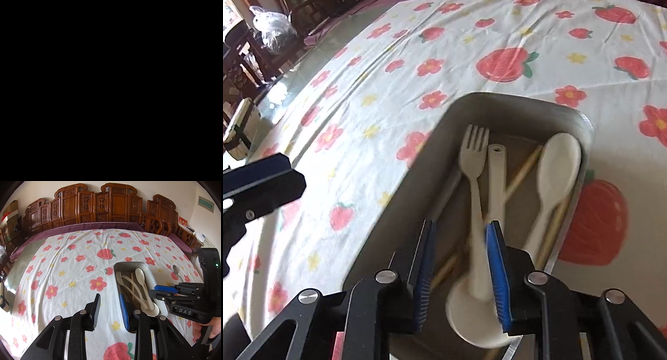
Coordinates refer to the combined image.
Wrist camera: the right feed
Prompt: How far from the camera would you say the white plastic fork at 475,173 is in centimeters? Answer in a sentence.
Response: The camera sees the white plastic fork at 475,173 at a depth of 22.2 cm.

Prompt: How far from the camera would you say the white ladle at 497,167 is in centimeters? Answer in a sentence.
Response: The camera sees the white ladle at 497,167 at a depth of 21.6 cm.

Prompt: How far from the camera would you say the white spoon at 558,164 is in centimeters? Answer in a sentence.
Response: The camera sees the white spoon at 558,164 at a depth of 19.2 cm.

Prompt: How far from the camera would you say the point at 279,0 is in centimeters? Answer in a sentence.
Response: The camera sees the point at 279,0 at a depth of 126.0 cm.

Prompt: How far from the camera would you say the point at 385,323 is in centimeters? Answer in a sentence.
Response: The camera sees the point at 385,323 at a depth of 6.6 cm.

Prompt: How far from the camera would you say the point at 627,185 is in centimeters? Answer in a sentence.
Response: The camera sees the point at 627,185 at a depth of 17.8 cm.

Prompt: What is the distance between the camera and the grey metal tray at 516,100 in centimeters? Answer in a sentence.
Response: The camera sees the grey metal tray at 516,100 at a depth of 19.8 cm.

